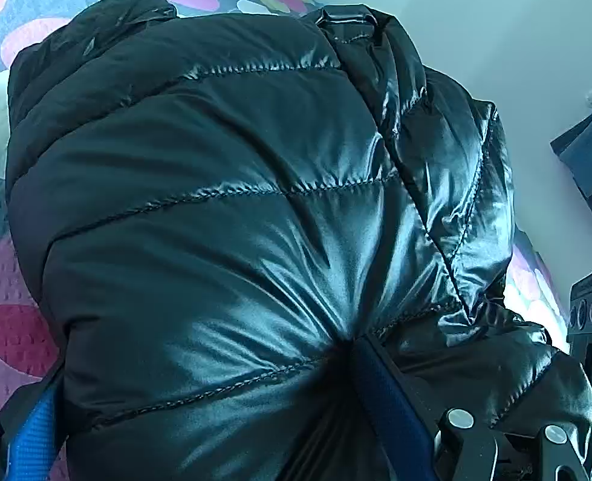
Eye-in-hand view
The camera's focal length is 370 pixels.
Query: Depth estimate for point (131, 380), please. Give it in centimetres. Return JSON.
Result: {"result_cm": 7.7}
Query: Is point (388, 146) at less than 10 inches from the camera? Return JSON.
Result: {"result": true}
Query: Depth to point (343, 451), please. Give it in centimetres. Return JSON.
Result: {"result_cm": 9.3}
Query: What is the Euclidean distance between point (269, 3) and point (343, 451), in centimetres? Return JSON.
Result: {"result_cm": 63.5}
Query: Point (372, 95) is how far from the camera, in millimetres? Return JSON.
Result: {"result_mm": 135}
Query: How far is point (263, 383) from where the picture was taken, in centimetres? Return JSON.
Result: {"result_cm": 9.1}
